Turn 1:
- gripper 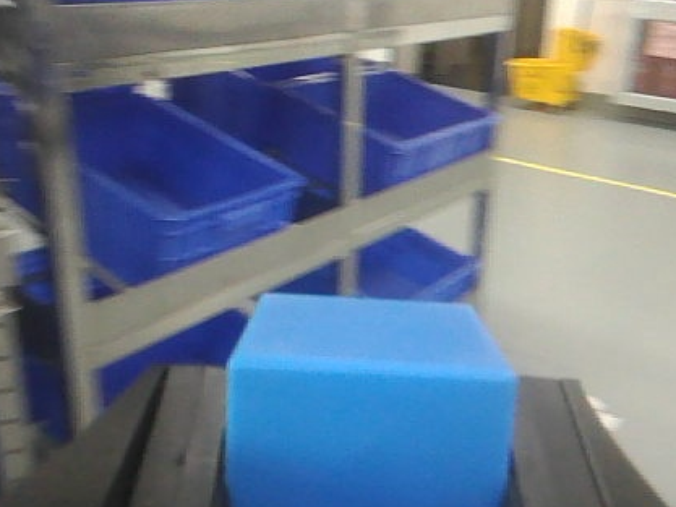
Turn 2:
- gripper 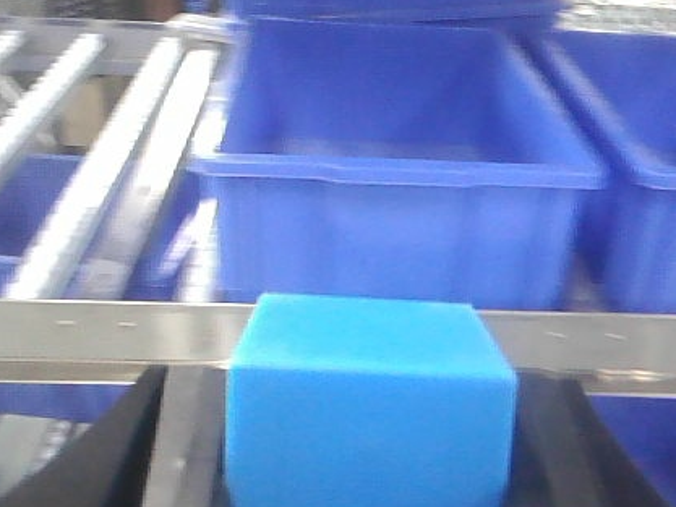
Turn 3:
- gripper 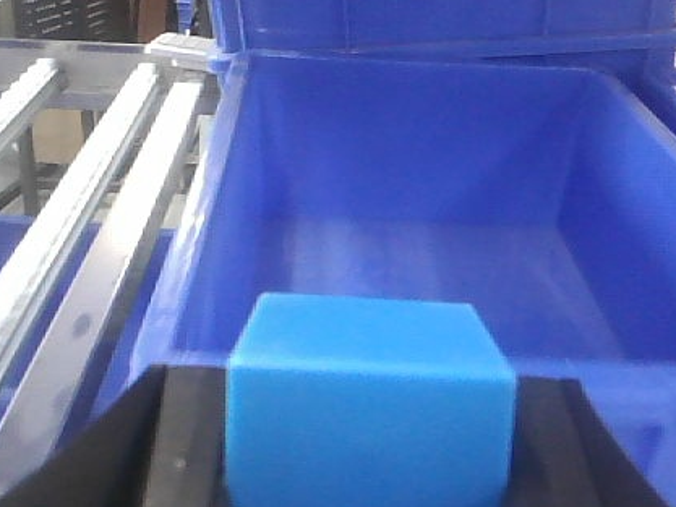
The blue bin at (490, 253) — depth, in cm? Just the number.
77.5
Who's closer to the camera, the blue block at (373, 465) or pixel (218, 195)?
blue block at (373, 465)
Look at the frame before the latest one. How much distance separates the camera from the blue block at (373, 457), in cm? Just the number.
10.1
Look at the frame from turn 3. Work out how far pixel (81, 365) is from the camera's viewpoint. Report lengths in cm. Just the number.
58.7
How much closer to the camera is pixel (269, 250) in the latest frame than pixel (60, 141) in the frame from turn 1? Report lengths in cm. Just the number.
26.7
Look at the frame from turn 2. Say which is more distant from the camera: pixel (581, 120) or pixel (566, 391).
pixel (581, 120)
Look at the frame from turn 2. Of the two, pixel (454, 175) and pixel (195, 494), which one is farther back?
pixel (454, 175)
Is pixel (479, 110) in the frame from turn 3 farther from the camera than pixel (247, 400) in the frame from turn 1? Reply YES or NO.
YES
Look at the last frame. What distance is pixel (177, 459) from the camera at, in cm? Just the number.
9.4
